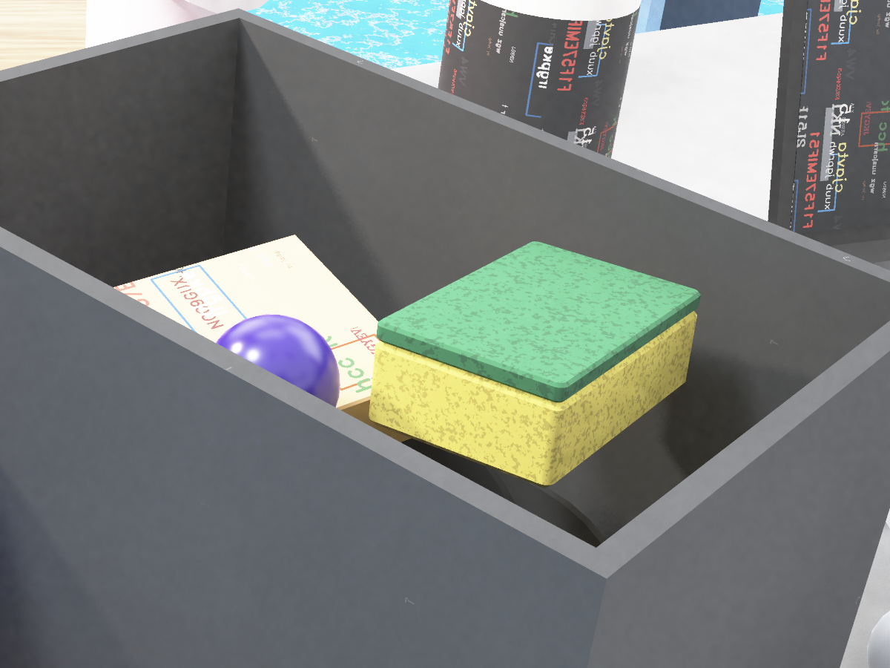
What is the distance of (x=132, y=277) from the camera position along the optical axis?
2.152 feet

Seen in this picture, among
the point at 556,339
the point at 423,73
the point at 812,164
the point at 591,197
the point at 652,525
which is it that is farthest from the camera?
the point at 423,73

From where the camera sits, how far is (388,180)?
0.627 m

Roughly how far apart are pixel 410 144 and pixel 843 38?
0.359m

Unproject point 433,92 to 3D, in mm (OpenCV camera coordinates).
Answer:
(-4, -87, 604)

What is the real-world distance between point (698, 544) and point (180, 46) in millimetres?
314

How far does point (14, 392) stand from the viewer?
480 mm

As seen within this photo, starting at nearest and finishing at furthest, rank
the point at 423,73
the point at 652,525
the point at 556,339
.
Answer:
the point at 652,525 → the point at 556,339 → the point at 423,73

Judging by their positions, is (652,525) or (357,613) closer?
(652,525)

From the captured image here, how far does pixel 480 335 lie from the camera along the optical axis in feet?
1.591

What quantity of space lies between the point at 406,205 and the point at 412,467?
24.5 centimetres

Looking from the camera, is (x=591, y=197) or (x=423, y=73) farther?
(x=423, y=73)

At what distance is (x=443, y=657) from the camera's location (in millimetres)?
406

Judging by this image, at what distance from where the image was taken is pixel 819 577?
0.512m

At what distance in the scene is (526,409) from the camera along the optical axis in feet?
1.532

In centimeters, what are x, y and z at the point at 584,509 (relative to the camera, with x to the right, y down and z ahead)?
(5.1, 6.5, 62.1)

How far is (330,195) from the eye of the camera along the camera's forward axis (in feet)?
2.125

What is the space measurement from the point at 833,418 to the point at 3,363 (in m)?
0.233

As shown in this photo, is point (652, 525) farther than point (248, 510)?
No

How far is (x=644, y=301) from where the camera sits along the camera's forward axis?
522mm

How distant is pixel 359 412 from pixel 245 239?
0.187m

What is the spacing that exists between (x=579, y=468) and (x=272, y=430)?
0.722 feet

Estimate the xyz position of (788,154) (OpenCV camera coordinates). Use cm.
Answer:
(18.1, -9.5, 88.7)
